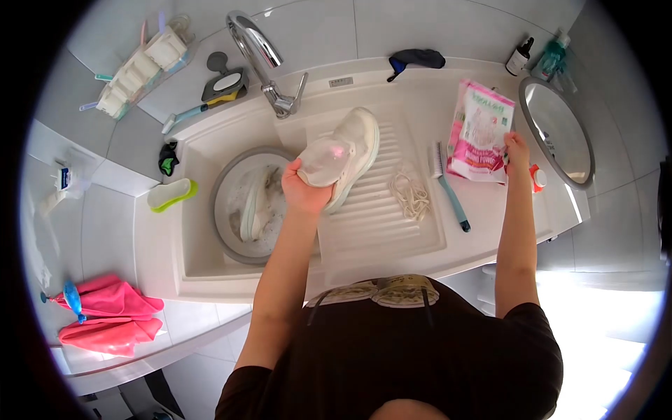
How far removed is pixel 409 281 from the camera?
0.850ft

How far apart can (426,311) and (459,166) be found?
329 millimetres

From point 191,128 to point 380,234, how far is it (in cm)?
70.2

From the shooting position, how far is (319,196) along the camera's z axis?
0.383m

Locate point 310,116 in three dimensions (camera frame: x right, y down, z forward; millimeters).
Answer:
(-105, -277, 578)

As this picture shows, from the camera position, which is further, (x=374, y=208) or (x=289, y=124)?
(x=289, y=124)

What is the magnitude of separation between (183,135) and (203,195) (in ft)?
0.787

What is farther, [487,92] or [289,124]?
[289,124]

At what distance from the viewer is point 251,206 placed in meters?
0.640

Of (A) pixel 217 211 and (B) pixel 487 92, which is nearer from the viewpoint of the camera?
(B) pixel 487 92

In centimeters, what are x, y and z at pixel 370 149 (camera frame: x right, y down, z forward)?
(4.6, -12.3, 40.9)

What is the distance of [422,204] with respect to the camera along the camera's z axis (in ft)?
1.636

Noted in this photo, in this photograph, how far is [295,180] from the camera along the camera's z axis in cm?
37.8

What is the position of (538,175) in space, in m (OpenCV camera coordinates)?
(0.471, -0.089, 0.365)

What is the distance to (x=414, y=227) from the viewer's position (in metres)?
0.496

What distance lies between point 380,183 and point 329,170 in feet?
0.589

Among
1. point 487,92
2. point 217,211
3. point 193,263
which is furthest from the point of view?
point 217,211

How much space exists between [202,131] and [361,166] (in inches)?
22.19

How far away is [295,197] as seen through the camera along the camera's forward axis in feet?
1.221

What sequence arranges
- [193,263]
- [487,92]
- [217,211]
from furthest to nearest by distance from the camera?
[217,211]
[193,263]
[487,92]

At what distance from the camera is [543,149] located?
0.345 m

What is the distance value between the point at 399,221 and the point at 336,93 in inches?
15.80

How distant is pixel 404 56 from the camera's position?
1.652ft
